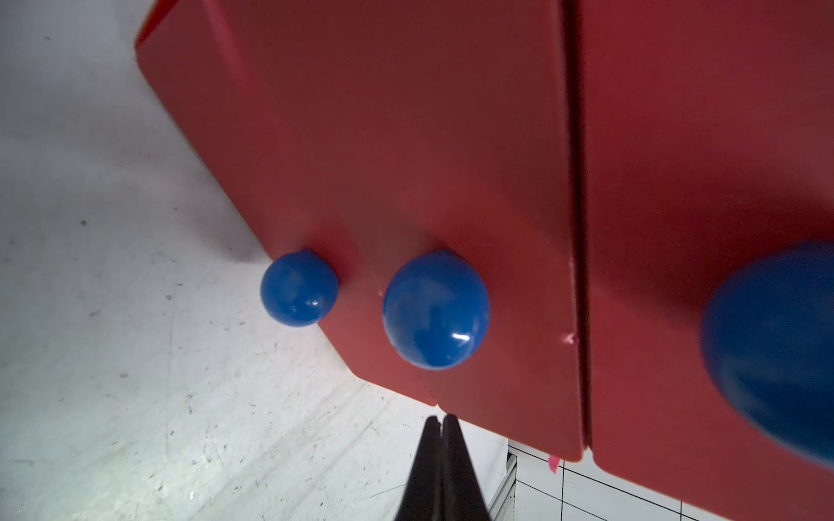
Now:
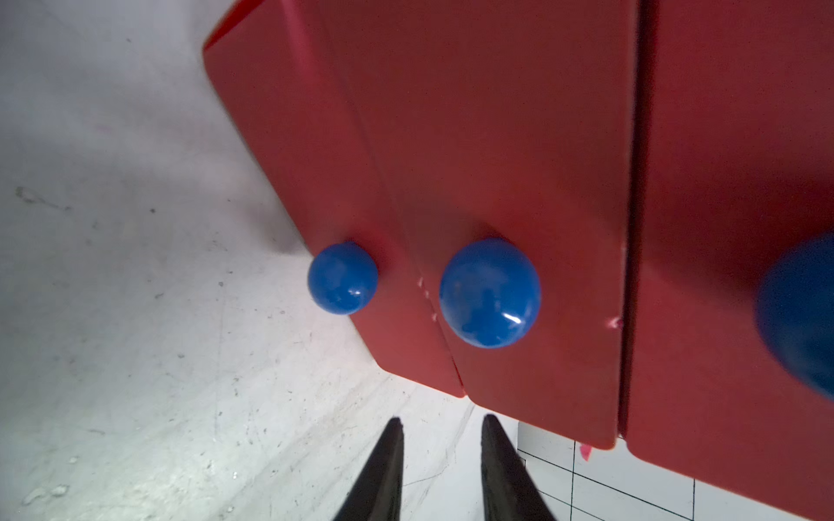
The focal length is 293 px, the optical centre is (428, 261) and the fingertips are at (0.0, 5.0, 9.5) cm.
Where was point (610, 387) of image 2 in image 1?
[573, 402]
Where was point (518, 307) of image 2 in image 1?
[466, 325]
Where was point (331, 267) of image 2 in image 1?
[285, 278]
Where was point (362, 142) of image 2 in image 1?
[302, 145]
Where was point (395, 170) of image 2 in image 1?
[338, 175]
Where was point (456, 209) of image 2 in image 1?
[403, 219]
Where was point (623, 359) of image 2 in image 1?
[583, 375]
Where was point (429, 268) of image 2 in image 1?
[381, 281]
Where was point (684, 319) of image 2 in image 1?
[640, 338]
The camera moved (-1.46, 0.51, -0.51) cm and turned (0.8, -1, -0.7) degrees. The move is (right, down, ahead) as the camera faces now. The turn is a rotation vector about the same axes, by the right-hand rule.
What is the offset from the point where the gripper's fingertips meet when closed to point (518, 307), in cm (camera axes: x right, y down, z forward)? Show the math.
Same point in image 1: (466, 325)
Lens distortion: small
With the camera's turn undone = (466, 325) rotated by (-0.8, 1, 0.7) degrees = (471, 330)
Shift in x = 471 - 518 = -47 px
Pixels from centre = 471 - 428 = 43 px
Depth = (focal length × move right - pixels from centre × move ahead) / shift = (293 × (-1.46) - 43 × (-0.51)) / (-47) = (-427.78 - (-21.93)) / (-47) = -405.85 / (-47) = 8.6 cm
Right of the camera = (x - centre x) × depth / focal length = (518 - 428) × 8.6 / 293 = 2.6 cm
Down from the camera = (y - centre y) × depth / focal length = (307 - 261) × 8.6 / 293 = 1.4 cm
From the fingertips = (right, down, depth) - fingertips = (2.6, 1.4, 8.6) - (0.0, 5.0, 9.5) = (2.6, -3.6, -0.9) cm
Between the fingers? no
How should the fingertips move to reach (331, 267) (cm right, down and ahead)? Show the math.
Same point in image 1: (285, 278)
Lens distortion: small
With the camera's turn undone = (285, 278) rotated by (-0.8, 1, 0.7) degrees = (291, 280)
Shift in x = 291 - 331 = -40 px
Pixels from centre = 291 - 428 = -137 px
Depth = (focal length × move right - pixels from centre × move ahead) / shift = (293 × (-1.46) - (-137) × (-0.51)) / (-40) = (-427.78 - 69.87) / (-40) = -497.65 / (-40) = 12.4 cm
Right of the camera = (x - centre x) × depth / focal length = (331 - 428) × 12.4 / 293 = -4.1 cm
Down from the camera = (y - centre y) × depth / focal length = (267 - 261) × 12.4 / 293 = 0.3 cm
From the fingertips = (right, down, depth) - fingertips = (-4.1, 0.3, 12.4) - (0.0, 5.0, 9.5) = (-4.1, -4.7, 2.9) cm
Between the fingers? no
